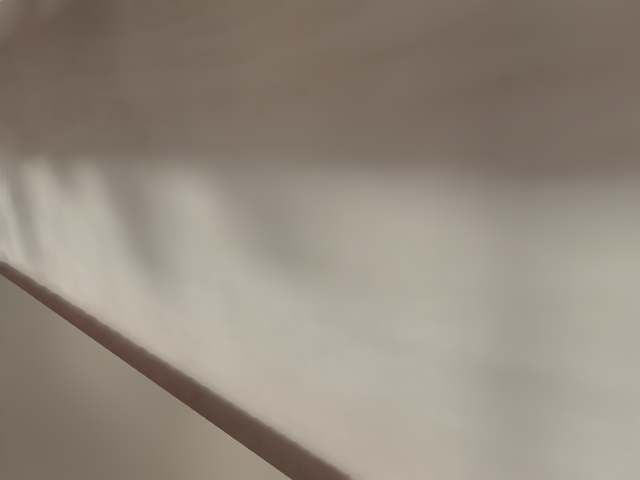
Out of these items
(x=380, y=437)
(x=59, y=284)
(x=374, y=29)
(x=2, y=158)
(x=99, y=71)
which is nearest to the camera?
(x=374, y=29)

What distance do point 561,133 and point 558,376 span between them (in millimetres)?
135

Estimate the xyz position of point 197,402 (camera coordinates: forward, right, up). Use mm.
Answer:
(652, -156, -207)

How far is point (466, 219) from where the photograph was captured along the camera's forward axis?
0.309 m

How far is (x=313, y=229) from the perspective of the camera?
0.413 metres

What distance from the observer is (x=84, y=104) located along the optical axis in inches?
27.23

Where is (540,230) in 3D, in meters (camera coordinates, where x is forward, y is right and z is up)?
(0.278, 0.119, 0.005)

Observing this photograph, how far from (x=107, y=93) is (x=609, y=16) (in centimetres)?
56.6

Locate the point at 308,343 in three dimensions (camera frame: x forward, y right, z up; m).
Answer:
(0.453, -0.010, -0.091)

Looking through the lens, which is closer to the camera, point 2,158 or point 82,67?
point 82,67

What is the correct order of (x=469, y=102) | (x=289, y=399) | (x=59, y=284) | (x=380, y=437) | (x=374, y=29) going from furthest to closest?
1. (x=59, y=284)
2. (x=289, y=399)
3. (x=380, y=437)
4. (x=374, y=29)
5. (x=469, y=102)

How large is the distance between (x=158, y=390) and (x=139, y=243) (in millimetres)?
214

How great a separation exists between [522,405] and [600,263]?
0.104 metres

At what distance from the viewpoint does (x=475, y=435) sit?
13.49 inches

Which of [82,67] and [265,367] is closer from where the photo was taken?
[265,367]

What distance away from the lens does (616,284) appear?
0.841 ft

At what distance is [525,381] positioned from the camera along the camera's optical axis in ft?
1.004

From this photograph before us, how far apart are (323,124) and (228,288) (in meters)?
0.226

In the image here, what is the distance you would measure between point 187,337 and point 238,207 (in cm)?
22.7

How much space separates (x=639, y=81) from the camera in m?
0.229

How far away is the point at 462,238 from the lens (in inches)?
12.37

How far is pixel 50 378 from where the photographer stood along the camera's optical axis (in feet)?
1.890

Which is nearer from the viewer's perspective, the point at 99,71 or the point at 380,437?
the point at 380,437
